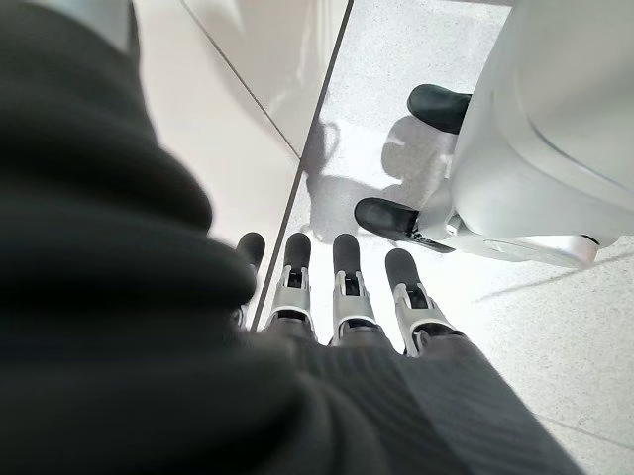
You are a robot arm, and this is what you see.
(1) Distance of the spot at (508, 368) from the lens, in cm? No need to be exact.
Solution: Approximately 46 cm
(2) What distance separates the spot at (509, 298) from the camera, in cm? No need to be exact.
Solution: Approximately 47 cm
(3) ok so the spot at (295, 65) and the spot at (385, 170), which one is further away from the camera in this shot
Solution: The spot at (385, 170)
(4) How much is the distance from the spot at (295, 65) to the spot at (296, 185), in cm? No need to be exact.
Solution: Approximately 20 cm
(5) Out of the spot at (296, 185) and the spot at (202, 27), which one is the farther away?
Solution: The spot at (296, 185)
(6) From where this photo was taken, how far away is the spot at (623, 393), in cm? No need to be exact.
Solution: Approximately 43 cm
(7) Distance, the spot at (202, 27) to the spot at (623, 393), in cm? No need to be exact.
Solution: Approximately 74 cm
